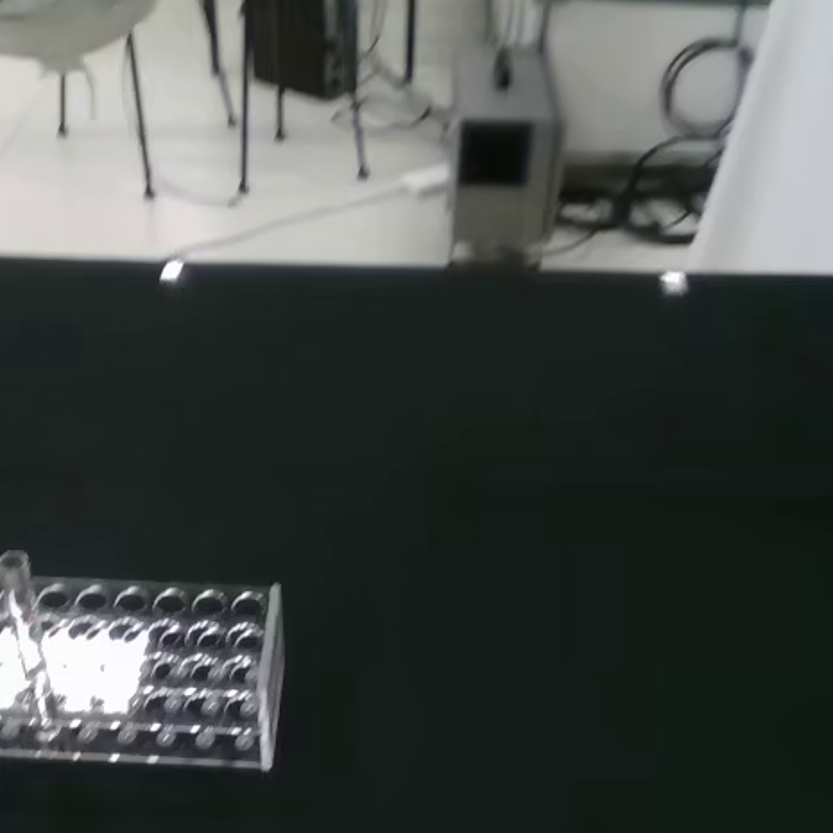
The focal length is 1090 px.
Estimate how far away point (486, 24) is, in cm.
318.9
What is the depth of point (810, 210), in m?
1.632
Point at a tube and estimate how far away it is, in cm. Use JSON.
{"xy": [20, 618], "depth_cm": 60.1}
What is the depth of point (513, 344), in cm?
99.5
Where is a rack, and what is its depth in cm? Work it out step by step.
Pixel: (65, 669)
Edges: (50, 758), (59, 580)
Size in pixels = sqrt((59 - 50)^2 + (758 - 580)^2) = 178 px
True size ≈ 10.5 cm
Depth = focal length * true size / size in pixels = 1090 * 10.5 / 178 = 64.3 cm
